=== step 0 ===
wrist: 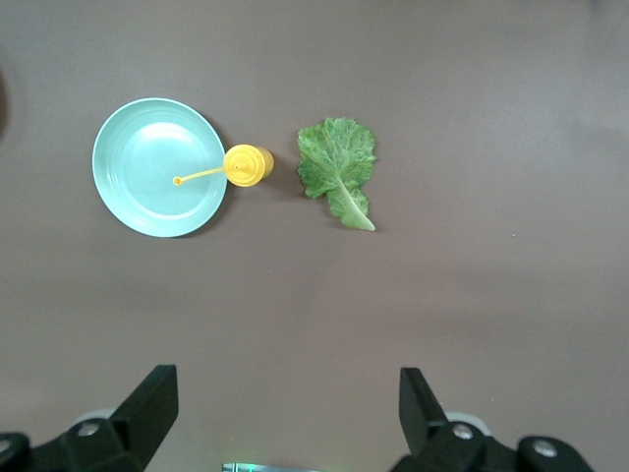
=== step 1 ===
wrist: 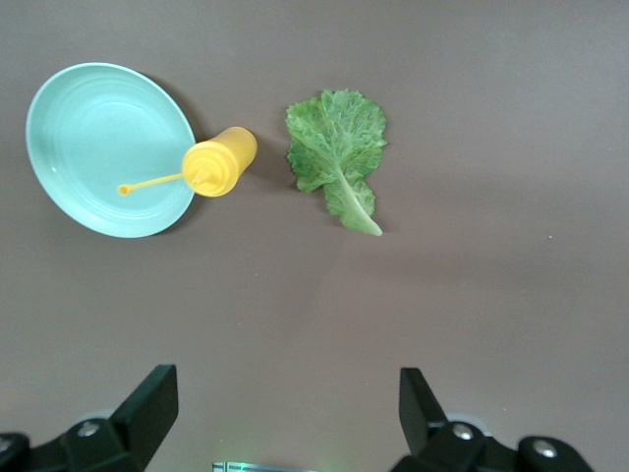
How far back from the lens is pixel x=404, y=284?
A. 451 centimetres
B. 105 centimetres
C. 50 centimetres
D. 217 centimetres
C
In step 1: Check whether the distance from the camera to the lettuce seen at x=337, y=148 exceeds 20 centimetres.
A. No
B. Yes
B
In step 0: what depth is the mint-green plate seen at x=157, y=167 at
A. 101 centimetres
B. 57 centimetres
B
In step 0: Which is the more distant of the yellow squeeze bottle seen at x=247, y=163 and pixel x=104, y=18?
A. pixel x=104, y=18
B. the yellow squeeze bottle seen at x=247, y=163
A
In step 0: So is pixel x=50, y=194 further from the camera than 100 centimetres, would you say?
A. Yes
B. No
B
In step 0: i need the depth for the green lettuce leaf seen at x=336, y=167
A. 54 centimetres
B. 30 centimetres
A
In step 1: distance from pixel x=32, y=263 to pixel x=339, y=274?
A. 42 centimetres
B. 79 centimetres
A
